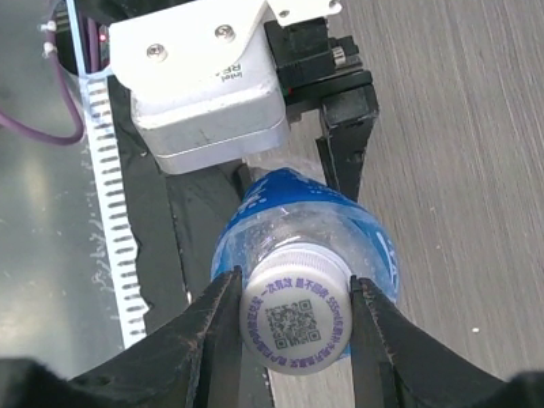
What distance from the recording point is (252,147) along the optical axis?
0.162 m

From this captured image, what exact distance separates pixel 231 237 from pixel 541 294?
38.9cm

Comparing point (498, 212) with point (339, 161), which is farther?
point (498, 212)

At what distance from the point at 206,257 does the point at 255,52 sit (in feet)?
1.189

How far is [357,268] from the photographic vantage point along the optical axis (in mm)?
154

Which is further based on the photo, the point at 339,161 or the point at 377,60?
the point at 377,60

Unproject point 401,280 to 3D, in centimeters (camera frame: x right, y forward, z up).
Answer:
(11.7, 47.1, -6.9)

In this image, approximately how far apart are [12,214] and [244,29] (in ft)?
1.482

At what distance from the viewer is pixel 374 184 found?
481 millimetres

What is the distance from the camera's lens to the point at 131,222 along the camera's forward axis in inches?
20.01

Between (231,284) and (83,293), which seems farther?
(83,293)

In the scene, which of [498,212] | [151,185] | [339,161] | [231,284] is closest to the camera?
[231,284]

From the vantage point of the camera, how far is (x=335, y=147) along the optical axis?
9.05 inches

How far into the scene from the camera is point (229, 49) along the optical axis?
149 millimetres

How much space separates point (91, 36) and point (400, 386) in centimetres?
53.6

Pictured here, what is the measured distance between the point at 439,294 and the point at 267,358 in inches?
14.56

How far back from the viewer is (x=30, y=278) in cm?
52.2

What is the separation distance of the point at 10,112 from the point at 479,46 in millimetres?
451

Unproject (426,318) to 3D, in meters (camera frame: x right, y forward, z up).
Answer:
(0.138, 0.466, -0.103)

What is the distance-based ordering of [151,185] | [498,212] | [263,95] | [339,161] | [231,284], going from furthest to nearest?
[151,185]
[498,212]
[339,161]
[263,95]
[231,284]

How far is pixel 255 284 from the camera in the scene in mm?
126

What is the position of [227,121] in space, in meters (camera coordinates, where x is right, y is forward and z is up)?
(-0.012, 0.151, 0.023)

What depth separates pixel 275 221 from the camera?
0.521 ft
